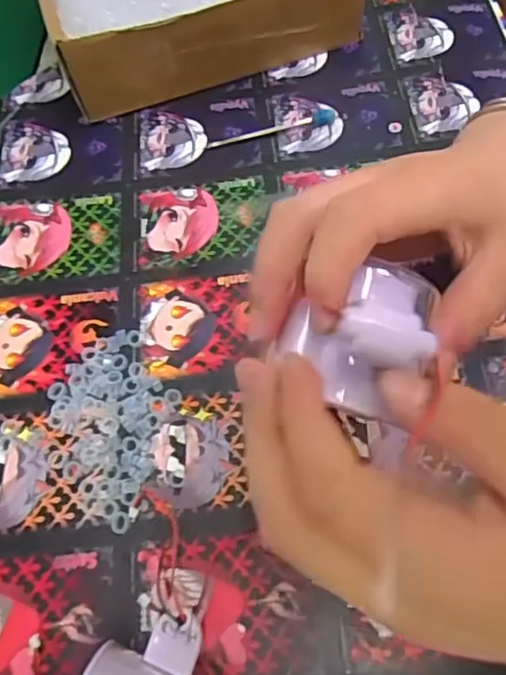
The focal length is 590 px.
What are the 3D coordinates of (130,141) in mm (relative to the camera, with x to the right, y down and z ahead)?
(-83, -133, 379)

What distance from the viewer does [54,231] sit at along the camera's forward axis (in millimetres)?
360

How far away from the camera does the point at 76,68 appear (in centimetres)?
33.6

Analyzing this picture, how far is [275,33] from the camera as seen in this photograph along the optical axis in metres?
0.36

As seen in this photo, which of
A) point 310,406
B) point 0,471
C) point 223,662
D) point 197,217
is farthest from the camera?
point 197,217

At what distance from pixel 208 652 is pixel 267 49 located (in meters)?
0.34

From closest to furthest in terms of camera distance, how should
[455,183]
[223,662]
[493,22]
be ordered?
[455,183] < [223,662] < [493,22]

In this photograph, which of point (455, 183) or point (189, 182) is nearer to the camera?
point (455, 183)

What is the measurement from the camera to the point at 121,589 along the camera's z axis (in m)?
0.30

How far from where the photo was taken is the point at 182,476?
311mm

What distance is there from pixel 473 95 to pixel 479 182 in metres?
0.20

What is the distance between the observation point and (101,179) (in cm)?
37.1

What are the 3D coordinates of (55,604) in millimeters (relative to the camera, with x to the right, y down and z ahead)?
(-90, 116, 297)

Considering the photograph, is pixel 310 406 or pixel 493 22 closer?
pixel 310 406

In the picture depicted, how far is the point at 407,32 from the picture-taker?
1.286ft

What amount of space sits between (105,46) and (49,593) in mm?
289

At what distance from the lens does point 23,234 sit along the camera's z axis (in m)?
0.36

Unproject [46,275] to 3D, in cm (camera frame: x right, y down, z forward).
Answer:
(-12.4, -4.0, 35.1)

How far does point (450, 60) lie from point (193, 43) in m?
0.18

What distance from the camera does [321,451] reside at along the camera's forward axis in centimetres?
17.6

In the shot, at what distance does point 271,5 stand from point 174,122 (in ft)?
0.33

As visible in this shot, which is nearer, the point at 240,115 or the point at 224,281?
the point at 224,281

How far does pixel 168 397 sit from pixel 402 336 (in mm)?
164
